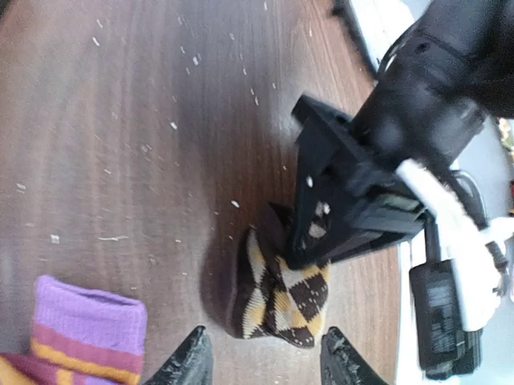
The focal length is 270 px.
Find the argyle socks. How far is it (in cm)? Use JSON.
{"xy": [280, 298], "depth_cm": 17.0}
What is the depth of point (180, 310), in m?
0.168
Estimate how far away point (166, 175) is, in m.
0.178
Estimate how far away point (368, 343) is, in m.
0.212
